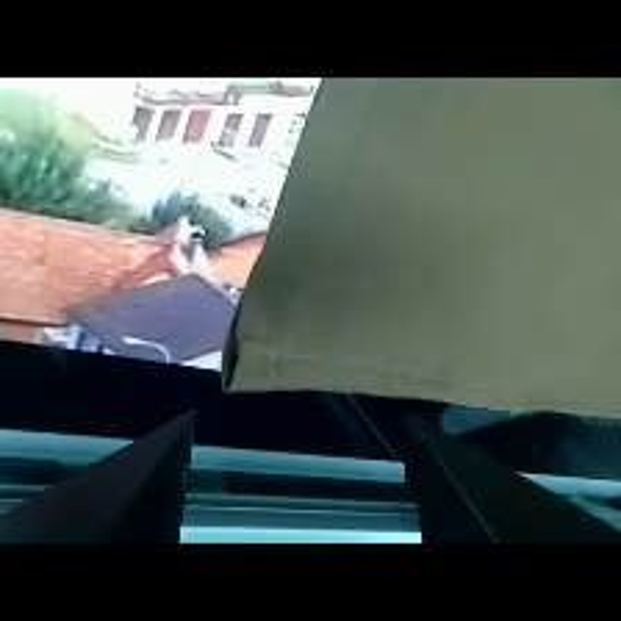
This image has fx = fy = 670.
Measured in 3D, the distance from pixel (42, 156) to pixel (386, 356) is 16.5 cm.
Measured from the camera, pixel (378, 192) is 26.7 cm away.
From where the picture was taken, pixel (206, 339) is about 27.4 cm away.
